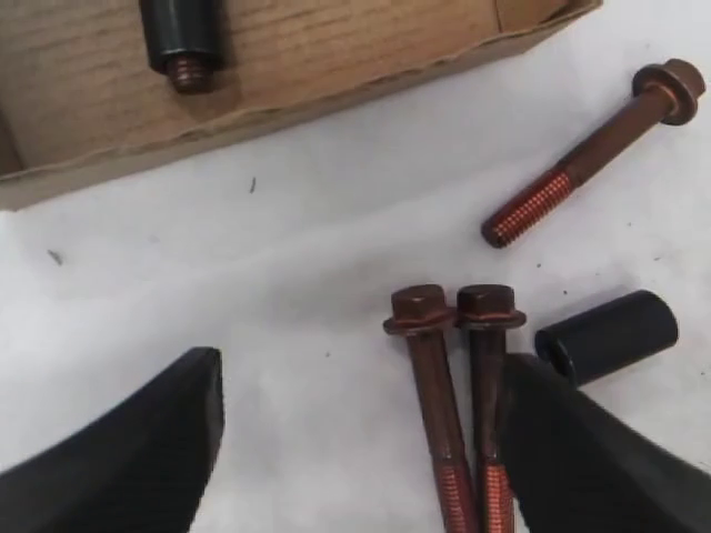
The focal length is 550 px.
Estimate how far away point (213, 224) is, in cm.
14.6
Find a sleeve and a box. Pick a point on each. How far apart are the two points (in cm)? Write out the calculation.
Sleeve: at (606, 332), depth ~ 14.7 cm
Box: at (333, 66), depth ~ 14.9 cm
Offset in the image plane ~ 10.2 cm
Depth offset = 14.9 - 14.7 = 0.2 cm
Straight-line distance = sqrt(offset in the image plane**2 + depth offset**2) = sqrt(10.2**2 + 0.2**2) = 10.2 cm
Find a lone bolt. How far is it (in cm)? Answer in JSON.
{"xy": [596, 154], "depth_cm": 15.4}
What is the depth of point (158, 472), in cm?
8.8
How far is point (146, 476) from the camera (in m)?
0.084
